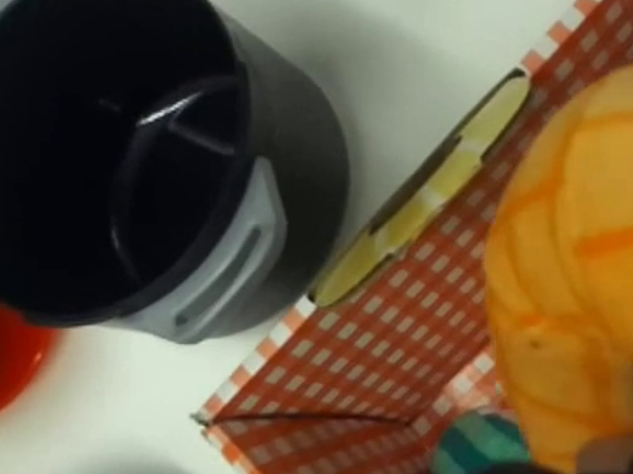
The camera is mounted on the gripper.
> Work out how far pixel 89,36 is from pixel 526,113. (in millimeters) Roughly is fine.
164
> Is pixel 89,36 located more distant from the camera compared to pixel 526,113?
Yes.
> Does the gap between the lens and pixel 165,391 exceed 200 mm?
Yes.
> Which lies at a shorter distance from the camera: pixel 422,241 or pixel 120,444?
pixel 422,241
